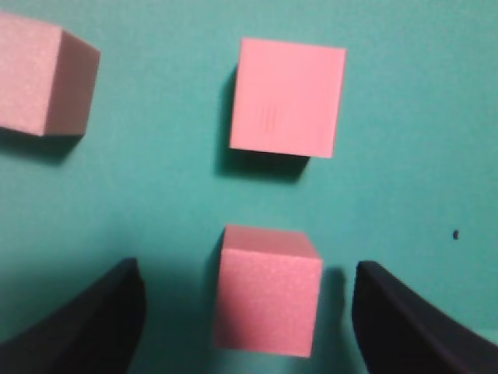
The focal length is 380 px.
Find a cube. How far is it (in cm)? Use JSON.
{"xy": [270, 268], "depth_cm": 11.3}
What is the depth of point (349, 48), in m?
0.14
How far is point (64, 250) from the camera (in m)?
0.14
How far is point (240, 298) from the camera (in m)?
0.11
